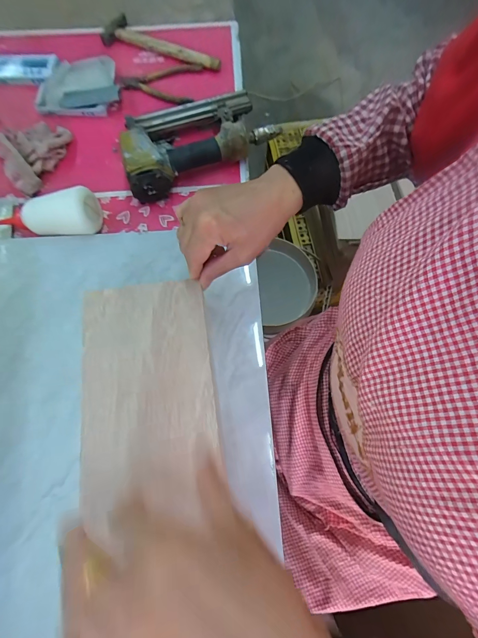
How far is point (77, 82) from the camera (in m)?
0.543
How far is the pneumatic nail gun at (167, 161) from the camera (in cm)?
48.5
